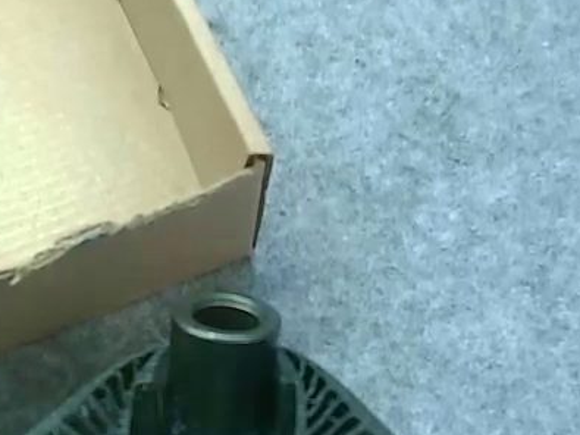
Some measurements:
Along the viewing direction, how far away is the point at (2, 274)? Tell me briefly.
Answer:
Depth: 11.7 centimeters.
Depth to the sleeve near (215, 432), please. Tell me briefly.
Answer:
Maybe 11.2 centimeters.
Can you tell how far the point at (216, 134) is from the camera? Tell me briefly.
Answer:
Estimated at 14.9 centimeters.
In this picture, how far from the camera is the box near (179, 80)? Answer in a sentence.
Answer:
That's 16.6 centimeters.
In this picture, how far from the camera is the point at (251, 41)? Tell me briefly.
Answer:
20.7 centimeters, roughly.
